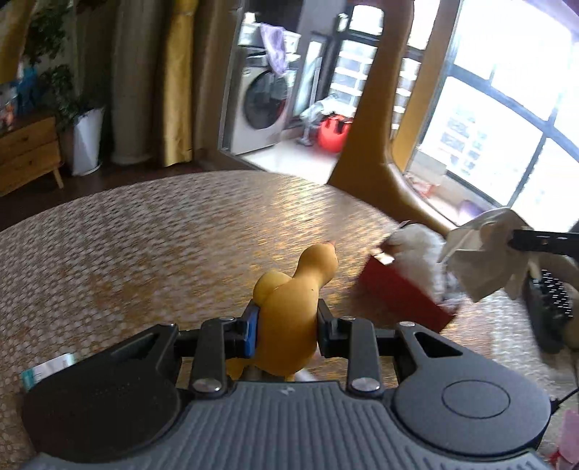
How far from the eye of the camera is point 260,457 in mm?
39

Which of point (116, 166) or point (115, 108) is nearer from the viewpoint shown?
point (115, 108)

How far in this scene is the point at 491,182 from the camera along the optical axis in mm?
2007

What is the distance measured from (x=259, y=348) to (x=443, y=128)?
2.696 meters

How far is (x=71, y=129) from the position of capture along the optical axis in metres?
1.057

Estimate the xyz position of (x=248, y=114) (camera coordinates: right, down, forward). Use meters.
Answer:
(-0.278, -0.908, 1.778)

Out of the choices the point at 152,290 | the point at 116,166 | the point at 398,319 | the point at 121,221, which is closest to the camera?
the point at 152,290

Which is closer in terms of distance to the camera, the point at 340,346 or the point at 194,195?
the point at 340,346

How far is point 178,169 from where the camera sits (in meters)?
1.569

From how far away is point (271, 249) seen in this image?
0.480 m

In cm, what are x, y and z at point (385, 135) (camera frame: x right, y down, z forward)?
(33.7, -36.0, 83.2)

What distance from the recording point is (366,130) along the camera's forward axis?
2.765 ft

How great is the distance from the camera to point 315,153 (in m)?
2.383

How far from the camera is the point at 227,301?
14.88 inches

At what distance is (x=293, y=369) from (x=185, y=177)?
0.584m

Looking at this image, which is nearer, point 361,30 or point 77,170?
point 77,170

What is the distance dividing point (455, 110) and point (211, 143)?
2.133m

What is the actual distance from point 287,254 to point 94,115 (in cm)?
152.6

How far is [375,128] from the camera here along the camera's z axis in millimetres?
824

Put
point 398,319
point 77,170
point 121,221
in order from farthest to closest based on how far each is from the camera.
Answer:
point 77,170 > point 121,221 > point 398,319

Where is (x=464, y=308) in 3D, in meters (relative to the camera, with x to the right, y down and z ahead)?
(0.362, 0.138, 0.456)

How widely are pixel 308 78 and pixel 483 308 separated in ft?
8.076

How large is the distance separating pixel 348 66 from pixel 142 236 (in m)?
2.767
